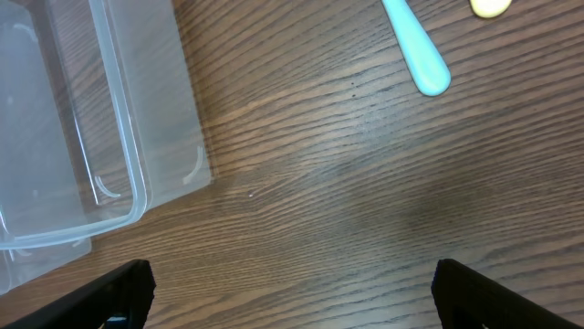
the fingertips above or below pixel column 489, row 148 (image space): below
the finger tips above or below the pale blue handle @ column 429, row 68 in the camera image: below
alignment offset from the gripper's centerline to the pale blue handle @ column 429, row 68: 0.097 m to the right and 0.046 m up
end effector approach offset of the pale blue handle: 0.143 m
